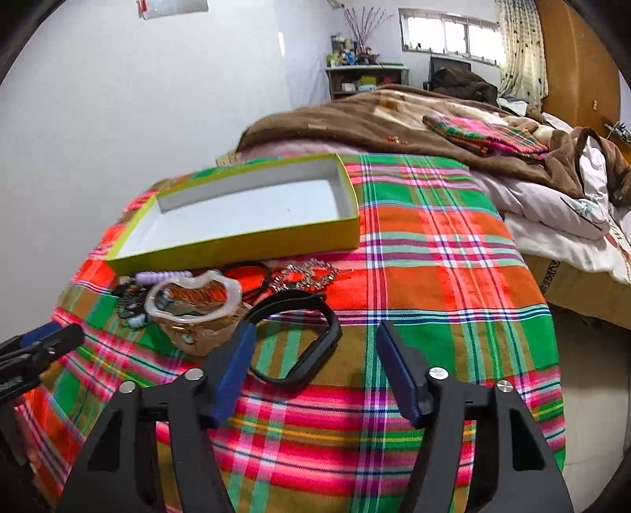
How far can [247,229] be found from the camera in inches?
9.53

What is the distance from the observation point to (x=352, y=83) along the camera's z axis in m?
1.826

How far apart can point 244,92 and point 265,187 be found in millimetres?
1226

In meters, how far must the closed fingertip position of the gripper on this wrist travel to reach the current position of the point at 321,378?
0.031

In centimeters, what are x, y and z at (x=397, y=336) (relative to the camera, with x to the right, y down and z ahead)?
(3.5, 3.0, 9.5)

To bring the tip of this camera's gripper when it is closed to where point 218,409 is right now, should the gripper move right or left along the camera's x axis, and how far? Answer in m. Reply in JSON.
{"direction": "left", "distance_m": 0.031}

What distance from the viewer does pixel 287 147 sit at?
1.546 ft

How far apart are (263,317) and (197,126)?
3.813 ft

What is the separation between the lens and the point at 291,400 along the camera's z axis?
124 mm

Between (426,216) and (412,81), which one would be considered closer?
(426,216)

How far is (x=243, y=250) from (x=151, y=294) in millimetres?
87

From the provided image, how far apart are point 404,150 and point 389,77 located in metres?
2.008

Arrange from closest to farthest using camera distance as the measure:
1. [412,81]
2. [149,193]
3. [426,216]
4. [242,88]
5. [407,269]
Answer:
[407,269], [426,216], [149,193], [242,88], [412,81]

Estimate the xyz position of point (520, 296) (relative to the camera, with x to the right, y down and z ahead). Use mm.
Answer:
(164, 26, 139)

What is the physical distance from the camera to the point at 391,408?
0.366 feet

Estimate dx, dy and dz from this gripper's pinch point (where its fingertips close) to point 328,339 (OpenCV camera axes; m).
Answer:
(0.007, 0.006, 0.006)

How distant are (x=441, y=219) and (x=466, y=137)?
444mm

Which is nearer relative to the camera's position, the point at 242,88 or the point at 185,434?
the point at 185,434

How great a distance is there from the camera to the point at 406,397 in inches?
2.79

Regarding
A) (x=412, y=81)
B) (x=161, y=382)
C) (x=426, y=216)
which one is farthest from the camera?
(x=412, y=81)

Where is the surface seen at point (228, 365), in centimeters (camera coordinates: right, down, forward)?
(-3.1, 3.7, 7.9)

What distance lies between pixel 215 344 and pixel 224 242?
84 millimetres

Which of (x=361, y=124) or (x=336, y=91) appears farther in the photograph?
(x=336, y=91)

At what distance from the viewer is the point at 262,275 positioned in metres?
0.196

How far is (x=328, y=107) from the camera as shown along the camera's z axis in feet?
1.895

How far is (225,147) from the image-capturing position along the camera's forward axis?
113.0 centimetres

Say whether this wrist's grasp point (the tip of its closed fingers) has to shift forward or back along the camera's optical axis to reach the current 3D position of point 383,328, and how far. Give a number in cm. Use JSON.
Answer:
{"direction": "back", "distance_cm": 2.6}
